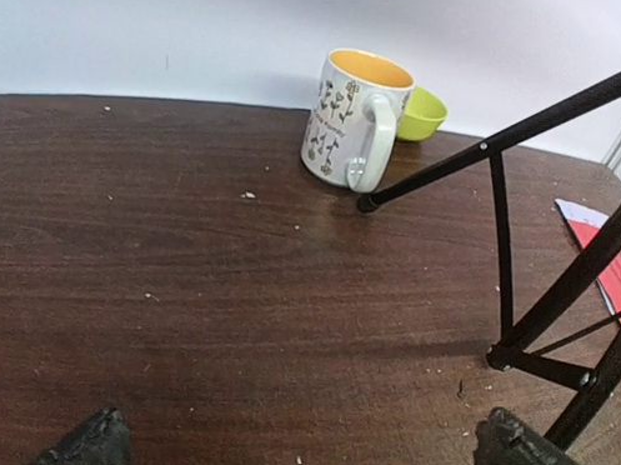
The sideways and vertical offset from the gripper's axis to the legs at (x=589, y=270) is 17.2 cm to the right and 2.8 cm down.
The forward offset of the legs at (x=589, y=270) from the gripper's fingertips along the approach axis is 11.9 cm.
